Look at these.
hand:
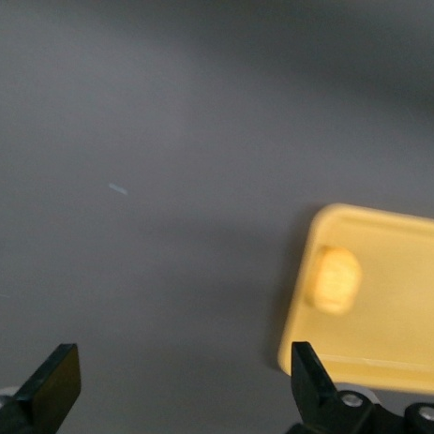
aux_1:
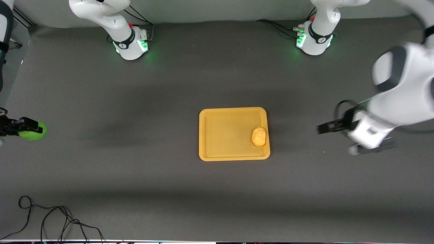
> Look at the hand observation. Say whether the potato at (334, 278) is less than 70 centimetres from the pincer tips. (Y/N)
Y
